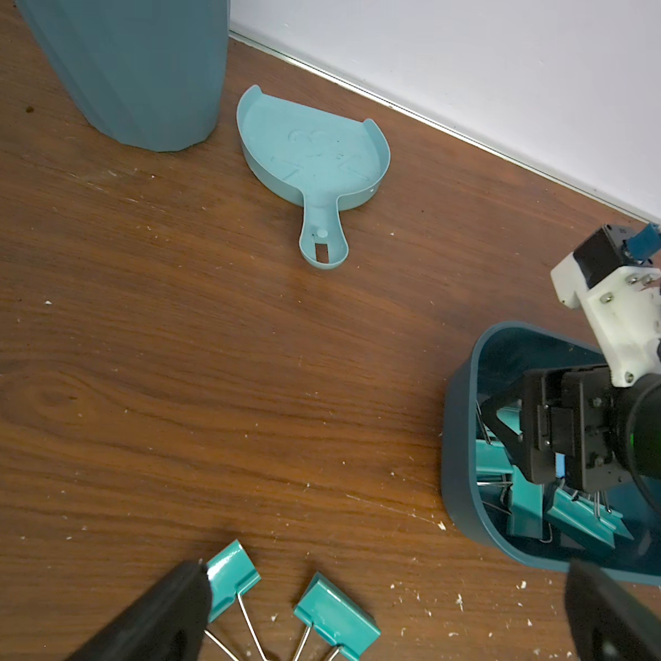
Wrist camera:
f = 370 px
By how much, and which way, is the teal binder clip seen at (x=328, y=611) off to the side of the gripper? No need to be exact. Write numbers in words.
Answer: three centimetres to the left
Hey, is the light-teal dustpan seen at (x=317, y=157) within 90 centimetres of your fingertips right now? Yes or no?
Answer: yes
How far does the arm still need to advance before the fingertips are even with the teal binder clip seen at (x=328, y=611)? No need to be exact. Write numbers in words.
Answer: eight centimetres
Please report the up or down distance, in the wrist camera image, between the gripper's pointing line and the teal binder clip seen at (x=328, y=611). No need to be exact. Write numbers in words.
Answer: fifteen centimetres down
